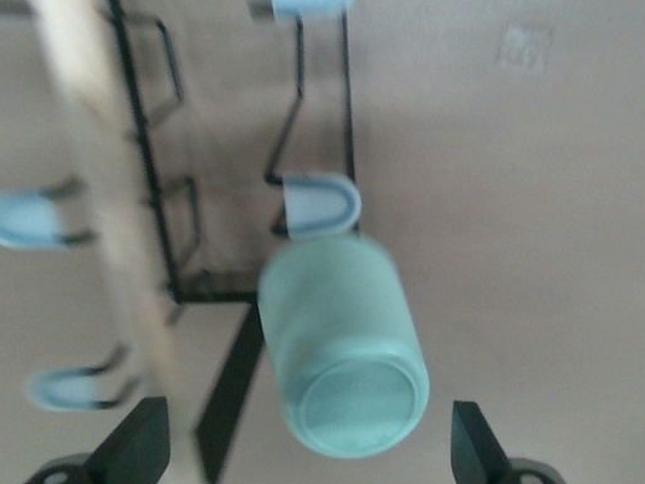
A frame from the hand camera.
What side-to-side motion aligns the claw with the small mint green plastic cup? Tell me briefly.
Best guess: 8 mm right.
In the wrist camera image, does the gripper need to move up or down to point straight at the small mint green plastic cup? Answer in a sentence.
Move the hand up.
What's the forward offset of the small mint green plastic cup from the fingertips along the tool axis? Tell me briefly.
Around 22 mm to go.
